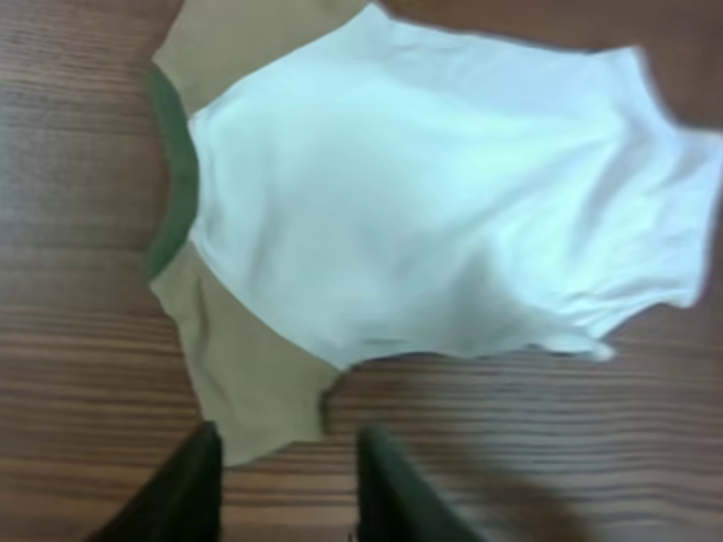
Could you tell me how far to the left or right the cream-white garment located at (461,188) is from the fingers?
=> Roughly 11.0 centimeters to the right for the cream-white garment located at (461,188).
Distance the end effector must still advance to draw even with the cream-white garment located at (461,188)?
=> It's 24.1 centimeters.
